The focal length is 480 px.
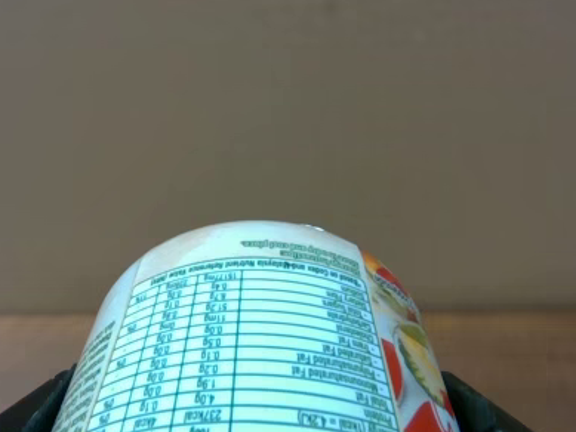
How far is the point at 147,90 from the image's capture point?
0.252 metres

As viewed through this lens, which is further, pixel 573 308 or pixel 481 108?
pixel 573 308

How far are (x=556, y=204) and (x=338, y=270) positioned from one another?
251 mm

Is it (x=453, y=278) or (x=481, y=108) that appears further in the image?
(x=453, y=278)

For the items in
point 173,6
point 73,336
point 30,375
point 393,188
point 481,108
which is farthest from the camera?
point 73,336

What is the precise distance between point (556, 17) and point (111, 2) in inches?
8.12

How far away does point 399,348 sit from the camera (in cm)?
7.3

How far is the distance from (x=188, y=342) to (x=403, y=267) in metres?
0.269

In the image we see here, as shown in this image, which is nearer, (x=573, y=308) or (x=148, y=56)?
(x=148, y=56)

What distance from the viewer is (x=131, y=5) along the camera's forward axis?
226 mm

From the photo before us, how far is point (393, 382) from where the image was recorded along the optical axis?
0.219ft

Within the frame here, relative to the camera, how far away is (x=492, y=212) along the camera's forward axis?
0.949 feet

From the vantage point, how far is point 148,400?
0.194ft

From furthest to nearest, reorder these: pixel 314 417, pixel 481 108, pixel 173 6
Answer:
pixel 481 108 > pixel 173 6 > pixel 314 417

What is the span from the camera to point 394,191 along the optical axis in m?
0.284

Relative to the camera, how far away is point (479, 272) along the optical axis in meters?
0.318

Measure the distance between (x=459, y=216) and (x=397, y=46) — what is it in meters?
0.112

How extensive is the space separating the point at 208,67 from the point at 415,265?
0.589ft

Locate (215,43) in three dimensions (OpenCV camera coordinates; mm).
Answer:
(-36, -85, 236)

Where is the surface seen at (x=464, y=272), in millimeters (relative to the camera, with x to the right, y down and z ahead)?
(114, 37, 318)

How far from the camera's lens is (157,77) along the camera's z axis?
247mm

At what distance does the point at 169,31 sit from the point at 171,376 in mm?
209

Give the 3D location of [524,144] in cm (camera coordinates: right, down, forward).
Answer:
(12.5, -3.8, 26.2)
